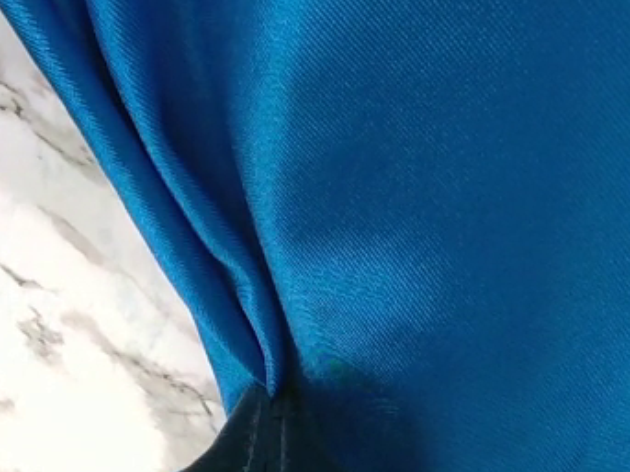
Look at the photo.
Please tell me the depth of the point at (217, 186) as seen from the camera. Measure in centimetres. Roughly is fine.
Around 13 centimetres.

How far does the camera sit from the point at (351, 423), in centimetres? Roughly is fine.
It's about 14 centimetres away.

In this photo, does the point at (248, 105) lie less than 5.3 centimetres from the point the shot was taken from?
No.

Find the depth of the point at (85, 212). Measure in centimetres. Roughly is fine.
Its depth is about 16 centimetres.

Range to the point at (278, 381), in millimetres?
Approximately 139 millimetres.

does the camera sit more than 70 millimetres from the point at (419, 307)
Yes.

